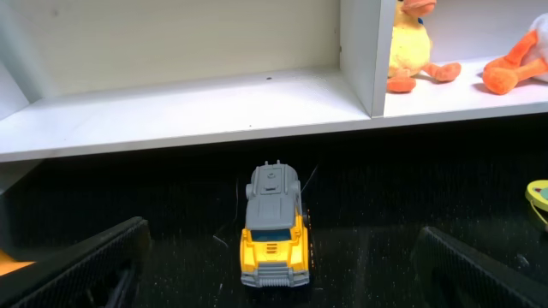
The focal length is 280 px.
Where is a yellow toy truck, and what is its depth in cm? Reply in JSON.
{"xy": [275, 233], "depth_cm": 22.4}
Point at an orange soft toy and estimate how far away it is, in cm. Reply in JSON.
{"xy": [522, 65], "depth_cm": 31.1}
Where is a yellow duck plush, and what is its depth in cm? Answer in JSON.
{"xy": [412, 43], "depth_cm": 34.3}
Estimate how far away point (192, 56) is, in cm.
44.9
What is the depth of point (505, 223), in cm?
27.2
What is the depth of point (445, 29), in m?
0.391
